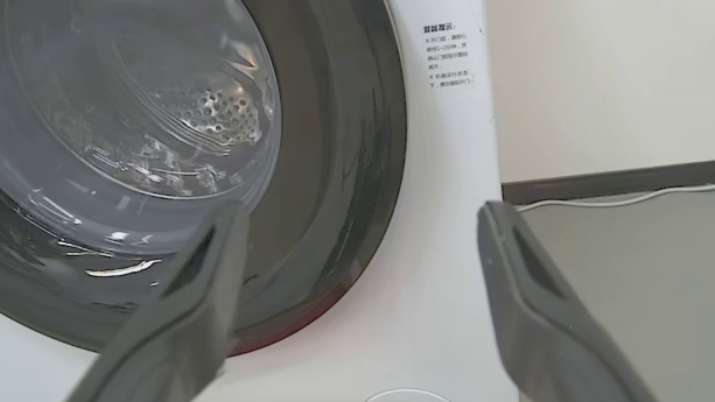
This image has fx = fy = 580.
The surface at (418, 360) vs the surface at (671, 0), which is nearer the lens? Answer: Looks like the surface at (418, 360).
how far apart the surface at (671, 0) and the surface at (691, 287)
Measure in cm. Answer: Approximately 40.6 centimetres.
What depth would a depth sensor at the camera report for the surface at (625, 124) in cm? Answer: Estimated at 91.6 centimetres.
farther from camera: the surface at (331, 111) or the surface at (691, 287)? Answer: The surface at (691, 287) is more distant.
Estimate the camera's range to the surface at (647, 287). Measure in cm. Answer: The surface at (647, 287) sits about 82.5 centimetres away.
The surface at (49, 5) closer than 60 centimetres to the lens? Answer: Yes
